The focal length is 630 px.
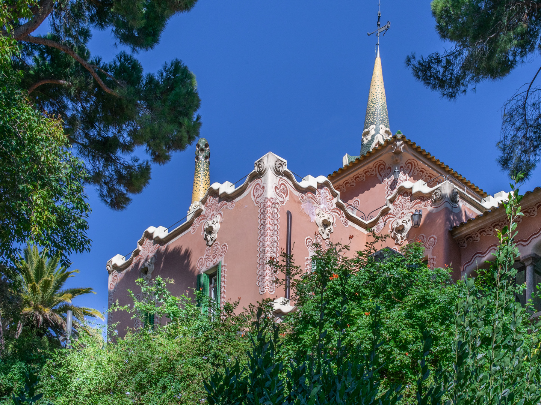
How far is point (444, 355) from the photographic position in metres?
7.25

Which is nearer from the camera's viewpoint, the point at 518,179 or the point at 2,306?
the point at 518,179

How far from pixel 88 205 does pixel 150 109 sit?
13.1ft

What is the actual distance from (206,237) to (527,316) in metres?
6.76

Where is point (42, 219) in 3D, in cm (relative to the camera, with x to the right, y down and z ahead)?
(-355, 27, 989)

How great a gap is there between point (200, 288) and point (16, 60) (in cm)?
664

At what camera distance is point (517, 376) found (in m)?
3.79

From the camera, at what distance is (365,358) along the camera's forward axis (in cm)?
427

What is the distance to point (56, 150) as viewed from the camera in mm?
10551

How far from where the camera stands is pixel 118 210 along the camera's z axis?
51.2ft

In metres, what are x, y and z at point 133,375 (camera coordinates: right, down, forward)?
(-1.95, 2.48, 9.06)

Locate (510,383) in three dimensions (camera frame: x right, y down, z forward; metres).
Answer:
(1.44, 1.08, 3.78)

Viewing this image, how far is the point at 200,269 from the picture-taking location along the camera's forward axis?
12.7 meters

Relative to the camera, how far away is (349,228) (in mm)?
13063

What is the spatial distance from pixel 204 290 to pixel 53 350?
3827 mm

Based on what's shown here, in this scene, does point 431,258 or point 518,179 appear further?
point 431,258

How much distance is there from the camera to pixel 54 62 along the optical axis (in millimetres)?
14486

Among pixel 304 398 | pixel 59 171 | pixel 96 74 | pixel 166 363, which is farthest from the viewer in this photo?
pixel 96 74

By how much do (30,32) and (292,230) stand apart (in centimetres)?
673

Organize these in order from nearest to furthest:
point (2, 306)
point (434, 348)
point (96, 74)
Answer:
point (434, 348) < point (96, 74) < point (2, 306)

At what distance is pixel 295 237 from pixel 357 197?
3.95 metres

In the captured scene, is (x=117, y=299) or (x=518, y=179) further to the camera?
(x=117, y=299)

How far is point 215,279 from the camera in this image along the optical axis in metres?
12.5
